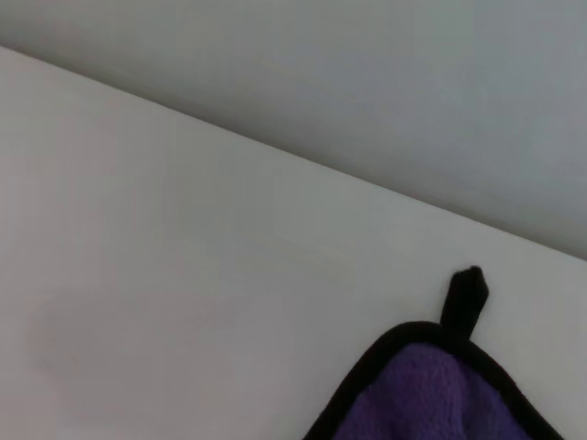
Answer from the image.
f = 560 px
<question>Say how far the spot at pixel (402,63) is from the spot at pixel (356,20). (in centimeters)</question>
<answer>3.8 centimeters</answer>
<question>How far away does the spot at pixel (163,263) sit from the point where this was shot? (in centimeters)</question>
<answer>32.0 centimeters</answer>
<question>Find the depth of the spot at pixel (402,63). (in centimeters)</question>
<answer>33.3 centimeters</answer>
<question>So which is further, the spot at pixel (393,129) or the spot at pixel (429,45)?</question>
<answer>The spot at pixel (393,129)</answer>
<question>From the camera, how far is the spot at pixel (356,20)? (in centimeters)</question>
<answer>31.8 centimeters</answer>
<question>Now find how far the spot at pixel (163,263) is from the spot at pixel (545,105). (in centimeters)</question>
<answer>23.6 centimeters</answer>
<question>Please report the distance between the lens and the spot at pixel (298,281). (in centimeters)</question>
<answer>32.7 centimeters</answer>
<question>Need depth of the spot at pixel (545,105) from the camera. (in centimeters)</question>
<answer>32.4 centimeters</answer>
